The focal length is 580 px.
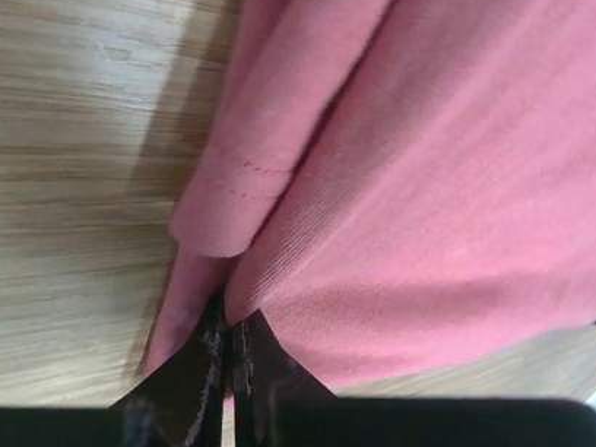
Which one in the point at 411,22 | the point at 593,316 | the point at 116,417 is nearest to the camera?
the point at 116,417

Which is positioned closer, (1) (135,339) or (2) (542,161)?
(1) (135,339)

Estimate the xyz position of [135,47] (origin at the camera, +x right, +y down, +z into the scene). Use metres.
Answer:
(-0.027, -0.029, 0.094)

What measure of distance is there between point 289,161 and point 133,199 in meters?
0.03

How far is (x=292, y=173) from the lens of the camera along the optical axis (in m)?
0.12

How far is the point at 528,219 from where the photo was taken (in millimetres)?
187

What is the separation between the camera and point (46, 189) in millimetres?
100

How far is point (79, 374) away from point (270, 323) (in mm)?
50

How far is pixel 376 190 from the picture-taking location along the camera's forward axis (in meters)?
0.13

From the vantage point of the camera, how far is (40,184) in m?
0.10

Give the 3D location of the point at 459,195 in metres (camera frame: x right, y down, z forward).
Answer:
(0.043, -0.007, 0.157)

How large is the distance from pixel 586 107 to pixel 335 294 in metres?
0.09

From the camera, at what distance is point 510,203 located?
174mm

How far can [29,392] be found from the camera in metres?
0.13

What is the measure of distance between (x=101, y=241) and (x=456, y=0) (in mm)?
84

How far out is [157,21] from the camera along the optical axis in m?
0.09

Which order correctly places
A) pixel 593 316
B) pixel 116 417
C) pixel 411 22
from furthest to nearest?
pixel 593 316 → pixel 411 22 → pixel 116 417

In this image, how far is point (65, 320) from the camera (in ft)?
0.40

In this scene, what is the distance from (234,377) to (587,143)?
137 mm

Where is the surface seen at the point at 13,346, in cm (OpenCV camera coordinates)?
(-6.2, 2.7, 11.9)

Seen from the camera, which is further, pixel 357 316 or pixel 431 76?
pixel 357 316

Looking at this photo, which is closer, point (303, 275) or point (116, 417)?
point (116, 417)

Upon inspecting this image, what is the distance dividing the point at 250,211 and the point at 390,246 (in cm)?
5.0
